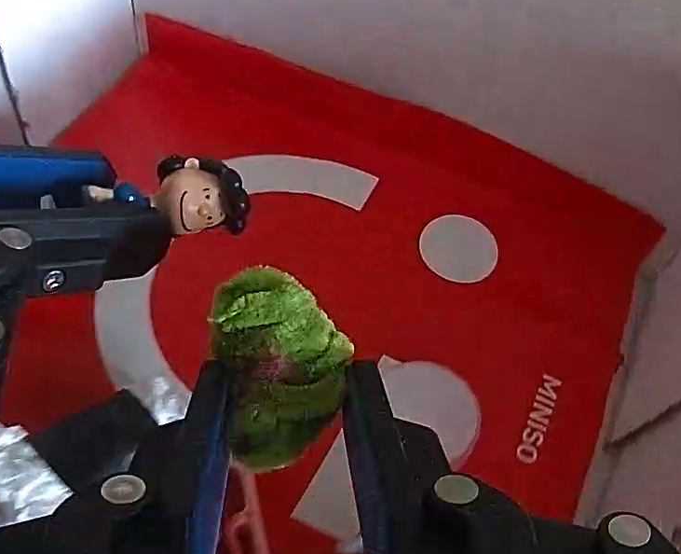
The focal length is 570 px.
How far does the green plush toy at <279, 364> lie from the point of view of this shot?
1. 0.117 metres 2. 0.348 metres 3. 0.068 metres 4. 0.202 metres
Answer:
1
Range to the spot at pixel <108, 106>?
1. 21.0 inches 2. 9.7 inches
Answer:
2
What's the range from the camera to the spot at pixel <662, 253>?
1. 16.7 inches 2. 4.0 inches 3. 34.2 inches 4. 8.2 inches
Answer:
4
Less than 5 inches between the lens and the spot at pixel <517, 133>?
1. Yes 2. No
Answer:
2
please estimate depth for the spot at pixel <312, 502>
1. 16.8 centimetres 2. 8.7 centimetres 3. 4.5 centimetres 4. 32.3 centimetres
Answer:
1
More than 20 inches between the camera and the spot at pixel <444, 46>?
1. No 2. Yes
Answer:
1
